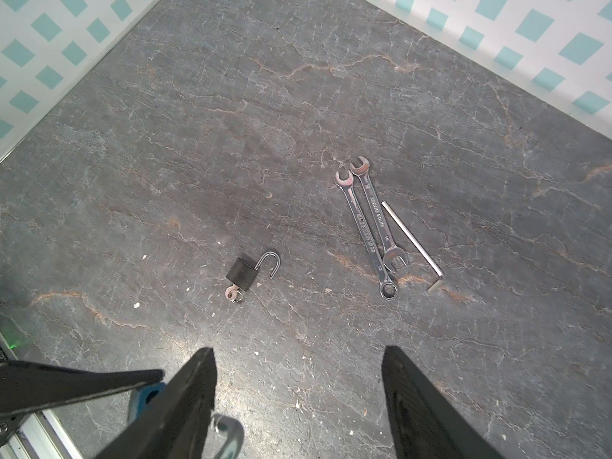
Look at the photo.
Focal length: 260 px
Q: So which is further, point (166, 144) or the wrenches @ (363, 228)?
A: point (166, 144)
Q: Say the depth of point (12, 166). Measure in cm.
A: 39.8 cm
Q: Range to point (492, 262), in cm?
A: 31.8 cm
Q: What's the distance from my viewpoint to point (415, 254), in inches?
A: 12.9 in
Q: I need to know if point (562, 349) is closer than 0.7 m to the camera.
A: yes
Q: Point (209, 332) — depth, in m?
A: 0.326 m
